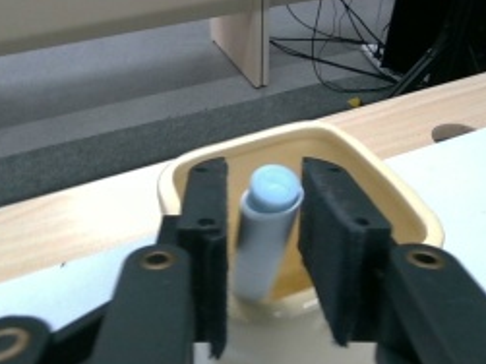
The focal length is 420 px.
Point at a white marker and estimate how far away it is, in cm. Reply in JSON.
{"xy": [272, 198], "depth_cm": 9.7}
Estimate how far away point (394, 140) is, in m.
0.389
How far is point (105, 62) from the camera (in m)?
2.058
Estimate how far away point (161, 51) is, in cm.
213.3
